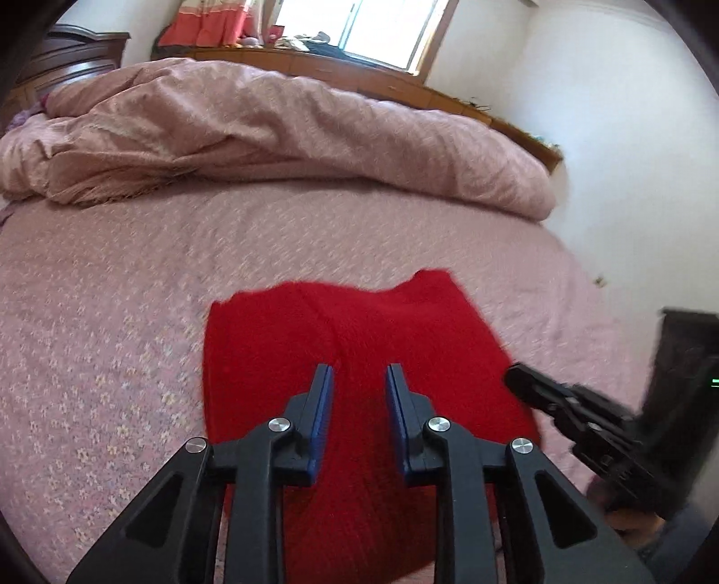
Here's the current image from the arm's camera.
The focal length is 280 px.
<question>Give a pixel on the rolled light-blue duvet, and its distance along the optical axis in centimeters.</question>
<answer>not in this picture</answer>
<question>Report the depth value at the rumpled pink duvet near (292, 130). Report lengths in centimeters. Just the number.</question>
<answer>33.5</answer>
